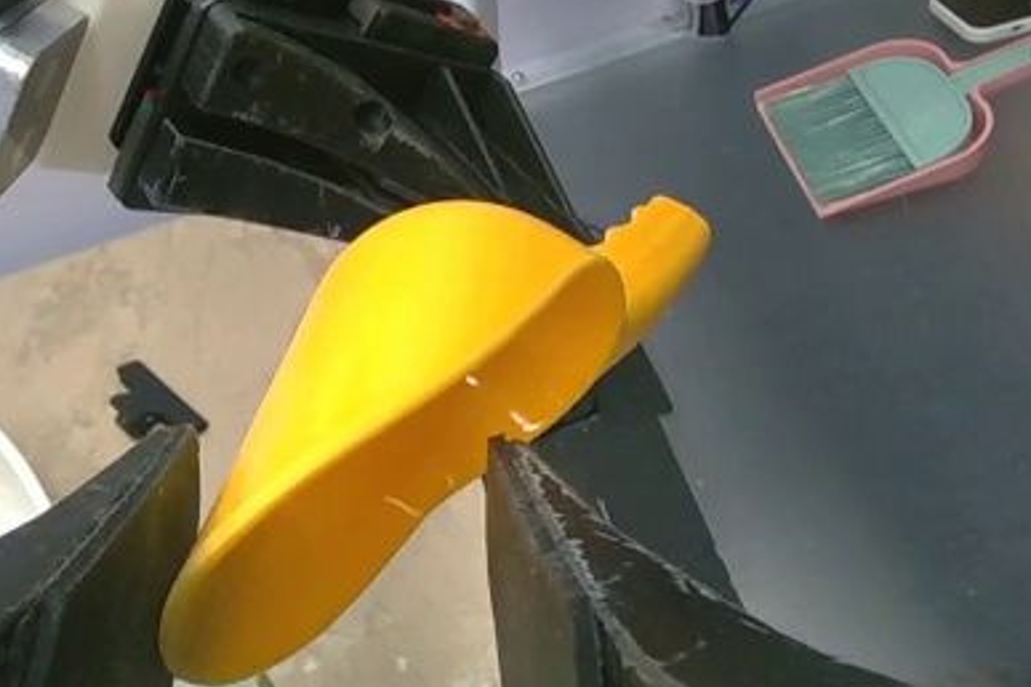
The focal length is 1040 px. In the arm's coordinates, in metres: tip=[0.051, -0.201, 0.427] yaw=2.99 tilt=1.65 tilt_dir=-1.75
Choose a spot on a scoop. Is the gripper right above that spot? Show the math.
Scoop: at (467, 320)
Going straight down, the gripper lands: below the image
Error right in the image: about 0.019 m
Error up in the image: about 0.031 m
Image right, in the arm's axes = (cos(yaw), sin(yaw)) = (cos(2.99), sin(2.99)) = (-0.989, 0.151)
Image up, in the arm's axes = (-sin(yaw), cos(yaw)) = (-0.151, -0.989)
Move = error right * image right + error up * image up = 0.019 * (-0.989, 0.151) + 0.031 * (-0.151, -0.989) = (-0.023, -0.028) m
Target = tip + move = (0.051, -0.201) + (-0.023, -0.028) = (0.028, -0.229) m
Length of the move = sqrt((-0.023)^2 + (-0.028)^2) = 0.036 m
Lined up (within 0.02 m)? 0.036 >= 0.02, so no
